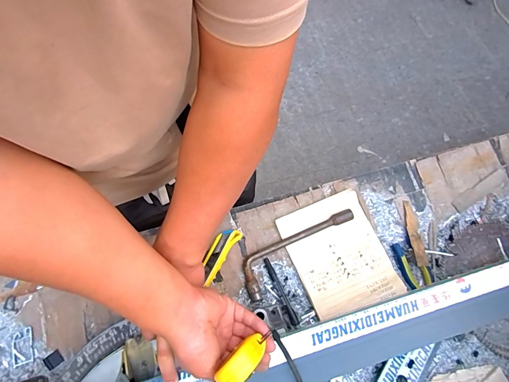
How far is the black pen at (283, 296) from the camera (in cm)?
60.7
